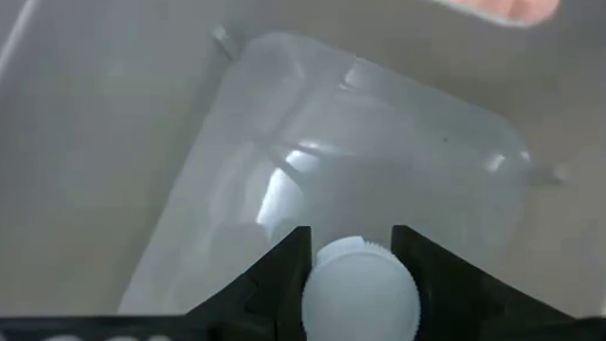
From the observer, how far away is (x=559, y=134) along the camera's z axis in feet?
0.380

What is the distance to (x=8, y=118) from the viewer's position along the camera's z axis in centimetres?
8.0

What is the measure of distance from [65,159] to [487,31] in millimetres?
114

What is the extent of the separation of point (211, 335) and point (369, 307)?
48 millimetres

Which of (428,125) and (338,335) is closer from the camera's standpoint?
(338,335)

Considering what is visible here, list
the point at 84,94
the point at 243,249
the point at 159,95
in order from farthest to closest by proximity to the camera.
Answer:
the point at 243,249 → the point at 159,95 → the point at 84,94

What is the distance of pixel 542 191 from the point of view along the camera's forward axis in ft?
0.407

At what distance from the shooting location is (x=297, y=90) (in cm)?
14.6

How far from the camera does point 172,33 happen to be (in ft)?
0.377

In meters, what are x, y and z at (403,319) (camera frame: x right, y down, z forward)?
(0.020, 0.030, 0.075)

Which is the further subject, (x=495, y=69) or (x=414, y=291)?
(x=495, y=69)

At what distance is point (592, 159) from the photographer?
0.101 meters

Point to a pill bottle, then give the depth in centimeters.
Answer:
(360, 304), 7.6 centimeters

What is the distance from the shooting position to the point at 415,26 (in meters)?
0.112

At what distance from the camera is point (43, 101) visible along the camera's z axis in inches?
3.36

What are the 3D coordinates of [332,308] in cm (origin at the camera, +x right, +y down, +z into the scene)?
(0.6, 2.8, 7.6)

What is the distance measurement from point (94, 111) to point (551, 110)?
0.132 metres

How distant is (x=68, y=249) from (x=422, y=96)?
12.7cm
